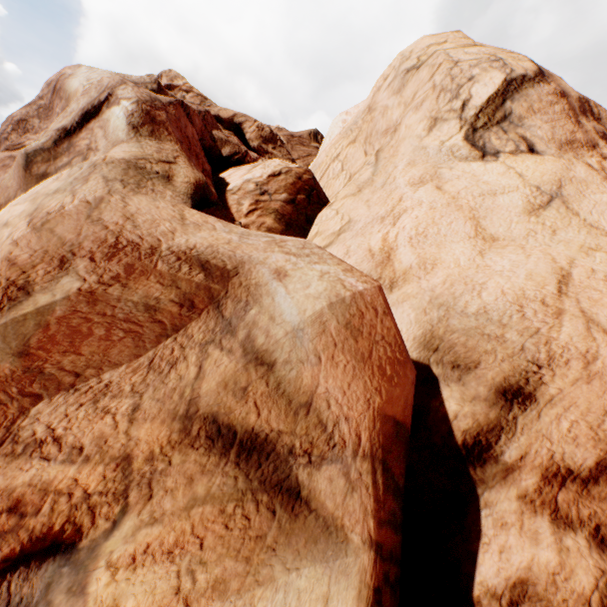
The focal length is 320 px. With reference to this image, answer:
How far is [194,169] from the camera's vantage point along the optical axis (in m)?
6.76

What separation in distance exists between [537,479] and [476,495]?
2.21ft

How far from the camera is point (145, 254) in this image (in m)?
4.24

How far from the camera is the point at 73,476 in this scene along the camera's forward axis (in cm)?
329

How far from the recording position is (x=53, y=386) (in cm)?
370

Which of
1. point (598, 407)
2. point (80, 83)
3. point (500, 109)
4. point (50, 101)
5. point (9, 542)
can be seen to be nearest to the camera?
point (9, 542)

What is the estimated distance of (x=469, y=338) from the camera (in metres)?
4.47

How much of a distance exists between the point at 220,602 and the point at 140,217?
14.6 feet

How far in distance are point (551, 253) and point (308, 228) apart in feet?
17.6

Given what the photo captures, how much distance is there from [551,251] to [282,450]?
4883 mm

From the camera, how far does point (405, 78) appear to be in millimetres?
9974

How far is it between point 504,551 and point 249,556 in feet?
9.04

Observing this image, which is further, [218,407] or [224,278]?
[224,278]

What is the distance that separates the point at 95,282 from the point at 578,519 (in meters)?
6.08

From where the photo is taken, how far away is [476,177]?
6.83 metres

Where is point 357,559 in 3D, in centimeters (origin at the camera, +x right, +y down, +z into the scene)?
(50, 239, 301)

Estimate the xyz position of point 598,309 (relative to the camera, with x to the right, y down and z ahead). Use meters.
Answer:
(3.87, 0.08, 4.28)

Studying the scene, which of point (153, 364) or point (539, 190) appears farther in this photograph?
point (539, 190)

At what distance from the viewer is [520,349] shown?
4.24 meters

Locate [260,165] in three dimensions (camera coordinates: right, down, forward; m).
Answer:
(-1.27, -4.00, 9.19)

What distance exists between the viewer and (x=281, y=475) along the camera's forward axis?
10.9ft

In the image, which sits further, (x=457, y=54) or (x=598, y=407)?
(x=457, y=54)

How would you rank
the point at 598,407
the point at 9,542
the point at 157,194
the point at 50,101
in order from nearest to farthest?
1. the point at 9,542
2. the point at 598,407
3. the point at 157,194
4. the point at 50,101
